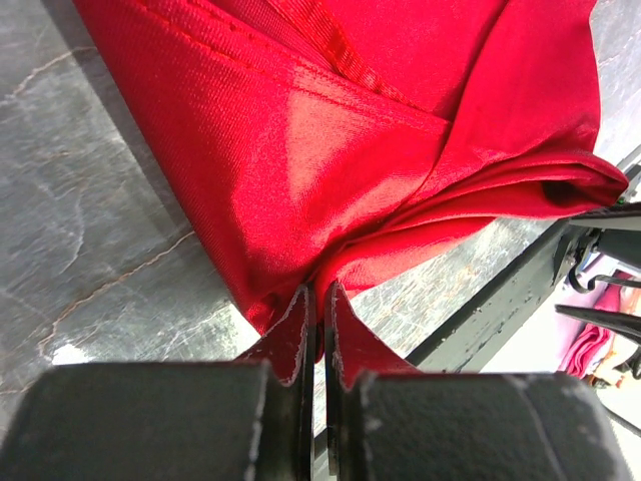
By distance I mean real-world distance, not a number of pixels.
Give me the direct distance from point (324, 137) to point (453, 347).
0.244 m
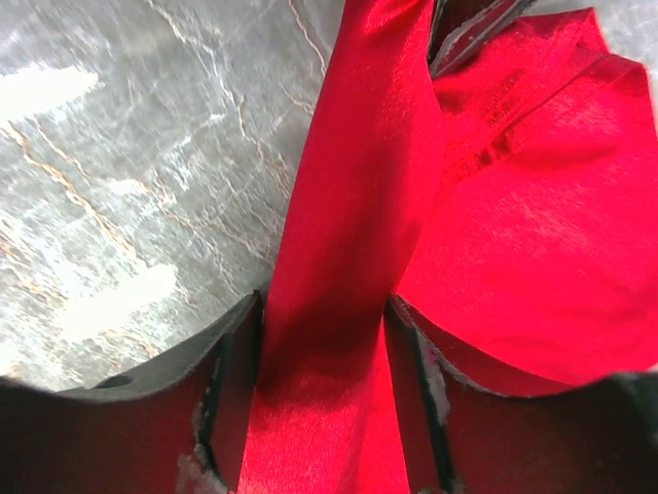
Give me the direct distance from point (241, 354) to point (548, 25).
0.142 m
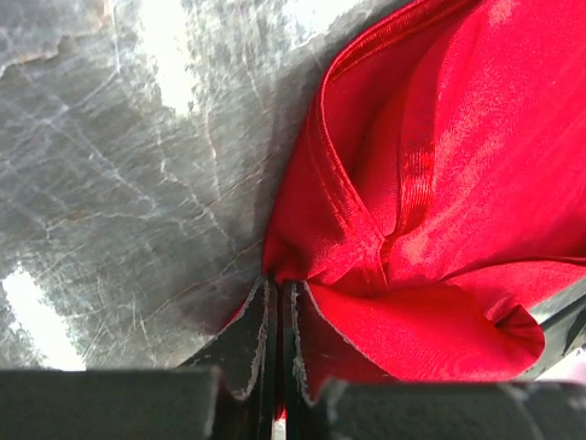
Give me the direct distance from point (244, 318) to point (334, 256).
0.039 m
